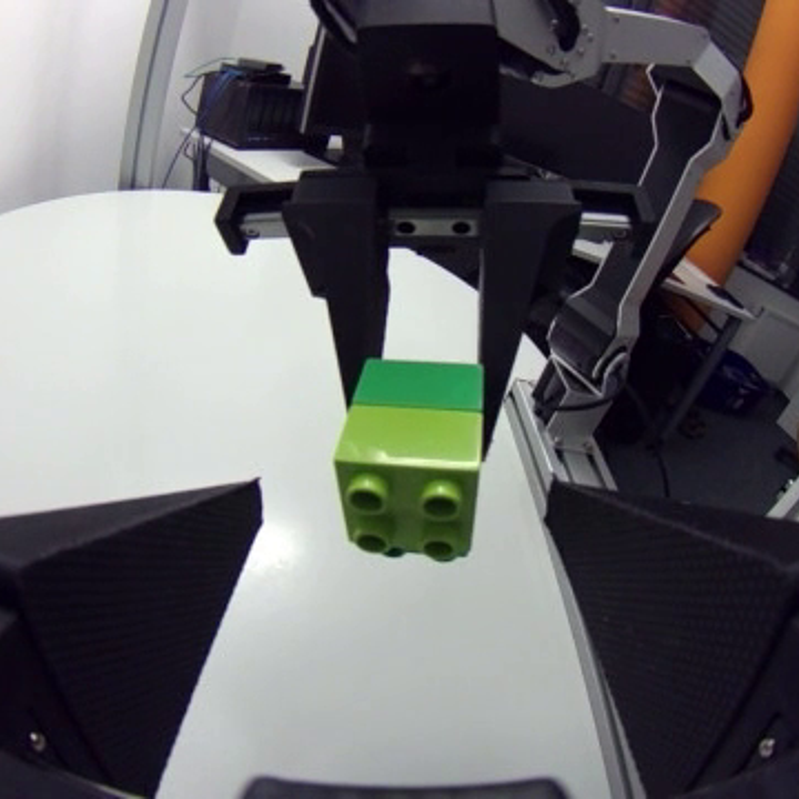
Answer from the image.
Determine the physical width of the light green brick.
My estimate is 2.9 cm.

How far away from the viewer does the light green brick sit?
It's about 10.3 cm away.

